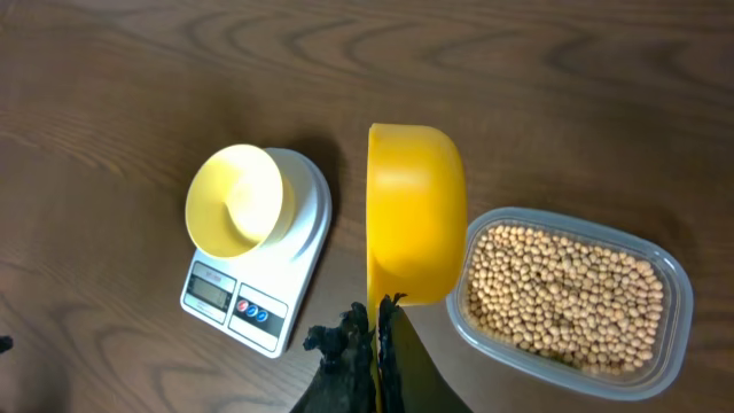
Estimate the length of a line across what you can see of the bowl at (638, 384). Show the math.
Real size: about 12.2 cm
Edges: (549, 381), (596, 224)
Size in the image = sqrt((596 - 549)^2 + (381 - 224)^2) = 164 px
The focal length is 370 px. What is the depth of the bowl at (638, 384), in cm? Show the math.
Distance from the camera = focal length * real size / size in the image = 370 * 12.2 / 164 = 27.5 cm
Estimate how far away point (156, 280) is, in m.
0.488
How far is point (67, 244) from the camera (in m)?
0.557
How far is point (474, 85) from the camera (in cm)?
41.2
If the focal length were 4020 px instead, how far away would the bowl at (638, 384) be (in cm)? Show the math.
Distance from the camera = focal length * real size / size in the image = 4020 * 12.2 / 164 = 299.0 cm
